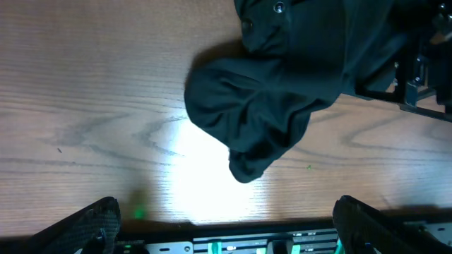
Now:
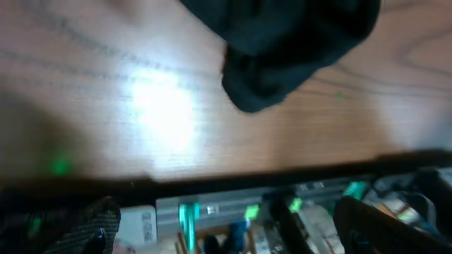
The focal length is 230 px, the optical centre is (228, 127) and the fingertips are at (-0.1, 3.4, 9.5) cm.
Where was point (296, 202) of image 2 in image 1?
[297, 248]
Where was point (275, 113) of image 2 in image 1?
[267, 181]
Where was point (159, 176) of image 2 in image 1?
[196, 222]
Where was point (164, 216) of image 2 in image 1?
[198, 250]
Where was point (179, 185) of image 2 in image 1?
[208, 229]
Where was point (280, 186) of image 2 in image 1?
[279, 233]
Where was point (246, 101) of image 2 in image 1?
[240, 177]
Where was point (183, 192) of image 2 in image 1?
[210, 234]
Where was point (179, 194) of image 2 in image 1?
[207, 235]
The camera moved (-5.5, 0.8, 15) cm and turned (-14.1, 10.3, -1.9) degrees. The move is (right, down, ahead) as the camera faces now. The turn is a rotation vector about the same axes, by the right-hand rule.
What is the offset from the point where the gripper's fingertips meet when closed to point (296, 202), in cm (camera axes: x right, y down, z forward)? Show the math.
Match in image 1: (297, 248)
Lens distortion: small
With the camera's turn undone = (297, 248) rotated by (14.1, -10.3, 1.9) degrees = (247, 181)
Parallax in x = 247 - 296 = -49 px
Pixels from centre = 247 - 228 = 19 px
Depth = (focal length * move right - pixels from centre * move ahead) / parallax = (230 * (-5.5) - 19 * 15) / (-49) = (-1265 - 285) / (-49) = -1550 / (-49) = 31.6 cm
Right of the camera: about 9.6 cm
Down from the camera: about 10.5 cm
Offset = (right, down, depth) - fingertips = (9.6, 10.5, 31.6) - (-0.1, 3.4, 9.5) = (9.7, 7.1, 22.1) cm
Is that point where the fingertips would close? no
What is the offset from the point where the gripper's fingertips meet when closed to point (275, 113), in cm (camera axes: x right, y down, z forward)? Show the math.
Match in image 1: (267, 181)
Lens distortion: small
With the camera's turn undone = (267, 181) rotated by (14.1, -10.3, 1.9) degrees = (224, 124)
Parallax in x = 224 - 275 = -51 px
Pixels from centre = 224 - 228 = -4 px
Depth = (focal length * move right - pixels from centre * move ahead) / parallax = (230 * (-5.5) - (-4) * 15) / (-51) = (-1265 - (-60)) / (-51) = -1205 / (-51) = 23.6 cm
Right of the camera = (x - centre x) * depth / focal length = (275 - 228) * 23.6 / 230 = 4.8 cm
Down from the camera = (y - centre y) * depth / focal length = (113 - 127) * 23.6 / 230 = -1.4 cm
Offset = (right, down, depth) - fingertips = (4.8, -1.4, 23.6) - (-0.1, 3.4, 9.5) = (4.9, -4.8, 14.1) cm
Is that point where the fingertips would close? no
